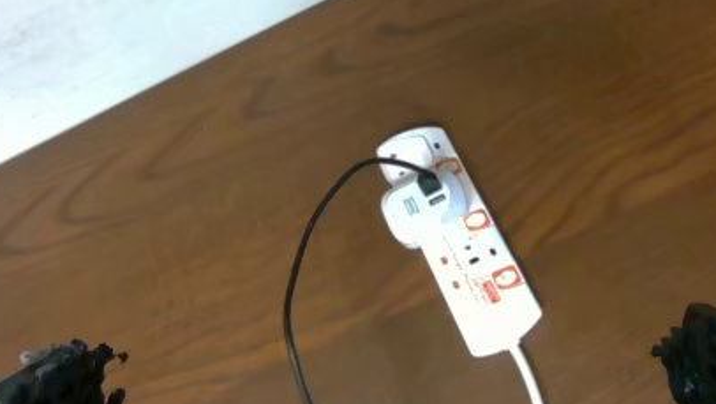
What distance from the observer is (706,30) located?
520 mm

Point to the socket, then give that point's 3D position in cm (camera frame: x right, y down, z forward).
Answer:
(462, 258), at (9.0, 4.7, 49.1)

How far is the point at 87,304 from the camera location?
59.5cm

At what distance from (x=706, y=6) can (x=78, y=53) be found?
62.7 centimetres

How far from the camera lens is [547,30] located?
1.829ft

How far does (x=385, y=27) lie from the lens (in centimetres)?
61.0

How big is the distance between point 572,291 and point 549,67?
8.51 inches

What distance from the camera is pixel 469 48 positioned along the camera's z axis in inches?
22.58

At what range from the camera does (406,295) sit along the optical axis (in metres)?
0.512

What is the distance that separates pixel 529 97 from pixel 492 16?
101 millimetres

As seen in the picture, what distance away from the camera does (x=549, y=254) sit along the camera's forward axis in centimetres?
49.3

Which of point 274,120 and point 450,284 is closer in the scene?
point 450,284

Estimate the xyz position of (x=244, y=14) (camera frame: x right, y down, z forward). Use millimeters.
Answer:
(-125, -206, 618)

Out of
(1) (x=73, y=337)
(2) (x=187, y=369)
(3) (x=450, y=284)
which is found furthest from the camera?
(1) (x=73, y=337)

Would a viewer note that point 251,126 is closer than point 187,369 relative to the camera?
No

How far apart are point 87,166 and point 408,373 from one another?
1.405 feet

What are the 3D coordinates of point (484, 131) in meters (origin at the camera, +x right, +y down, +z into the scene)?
(0.121, -0.068, 0.544)

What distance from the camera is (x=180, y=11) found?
583 millimetres

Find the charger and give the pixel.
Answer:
(417, 209)
